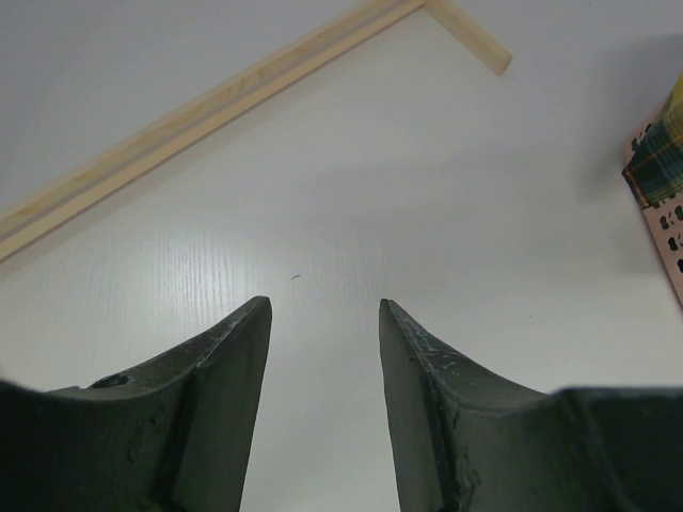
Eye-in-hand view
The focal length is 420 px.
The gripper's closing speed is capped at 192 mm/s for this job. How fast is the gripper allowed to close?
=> It may close at up to 192 mm/s.
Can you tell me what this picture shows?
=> Two dark gripper fingers reach over a mostly empty pale surface, with light wooden strips near the top and a patterned object at the right edge.
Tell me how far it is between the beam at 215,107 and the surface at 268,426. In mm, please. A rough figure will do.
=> 303
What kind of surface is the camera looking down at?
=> It is a smooth, plain white or pale grey surface, like a tabletop.
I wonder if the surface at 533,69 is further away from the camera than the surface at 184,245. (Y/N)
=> Y
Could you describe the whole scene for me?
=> A pair of dark gripper fingers, open and angled towards each other, comes in from the bottom of the view over a pale, slightly shiny surface. Light wooden strips run diagonally across the upper left, with a short piece angling off near the top. At the right edge, part of an object shows green plaid and a pinkish area with dark marks.
